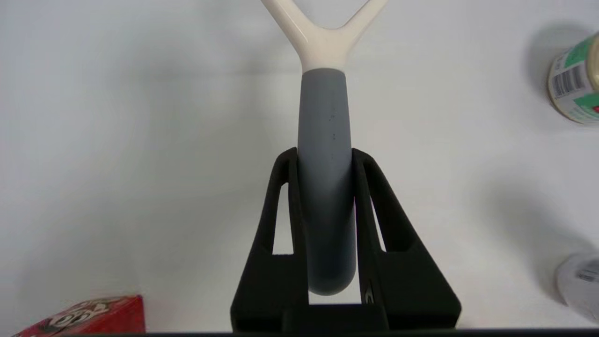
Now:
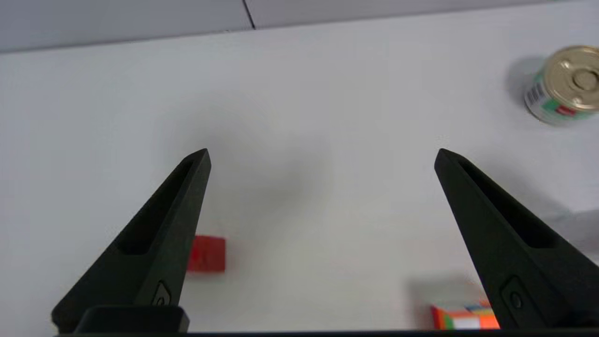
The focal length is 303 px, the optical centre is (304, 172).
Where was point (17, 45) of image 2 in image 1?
out of view
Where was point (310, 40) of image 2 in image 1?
out of view
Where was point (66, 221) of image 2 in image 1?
out of view
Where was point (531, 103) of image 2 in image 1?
[559, 94]
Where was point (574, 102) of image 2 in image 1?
out of view
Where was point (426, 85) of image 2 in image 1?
[420, 63]
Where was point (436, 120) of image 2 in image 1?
[434, 115]
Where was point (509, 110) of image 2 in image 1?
[528, 102]
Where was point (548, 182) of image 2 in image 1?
[568, 201]
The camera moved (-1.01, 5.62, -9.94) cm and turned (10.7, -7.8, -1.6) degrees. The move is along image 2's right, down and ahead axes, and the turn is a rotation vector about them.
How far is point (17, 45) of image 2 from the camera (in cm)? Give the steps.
In image 1: out of view, so can't triangulate
Depth by eye ≈ 40.1 cm
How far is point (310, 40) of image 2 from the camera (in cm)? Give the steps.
In image 1: out of view, so can't triangulate
Depth by eye ≈ 35.9 cm
